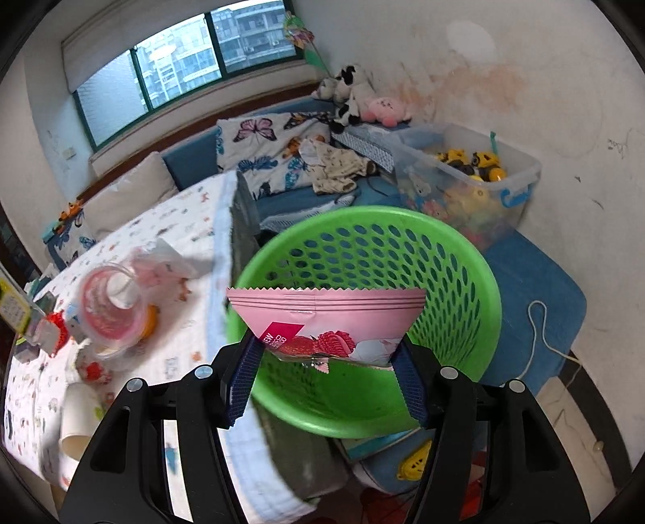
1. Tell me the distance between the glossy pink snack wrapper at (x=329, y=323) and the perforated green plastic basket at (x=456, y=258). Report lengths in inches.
Roughly 8.9 inches
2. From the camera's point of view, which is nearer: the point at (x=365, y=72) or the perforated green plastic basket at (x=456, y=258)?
The perforated green plastic basket at (x=456, y=258)
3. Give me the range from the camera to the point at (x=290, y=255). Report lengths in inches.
Roughly 12.3 inches
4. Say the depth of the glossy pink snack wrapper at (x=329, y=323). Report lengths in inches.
Roughly 3.4 inches
